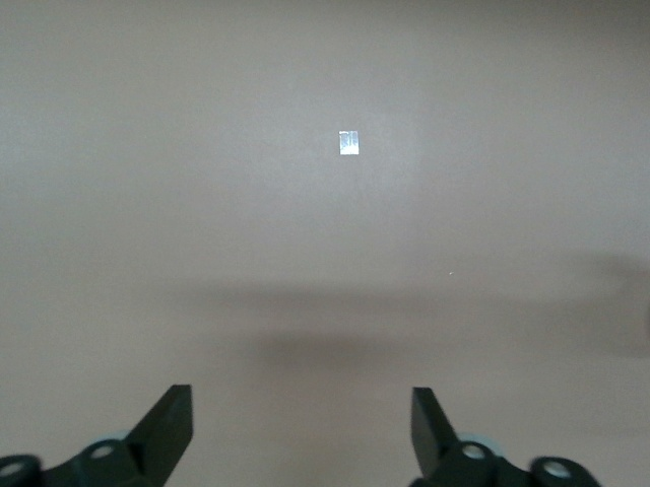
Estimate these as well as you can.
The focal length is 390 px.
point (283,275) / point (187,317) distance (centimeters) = 14.9
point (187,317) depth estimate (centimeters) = 55.0
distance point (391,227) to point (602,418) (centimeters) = 41.7
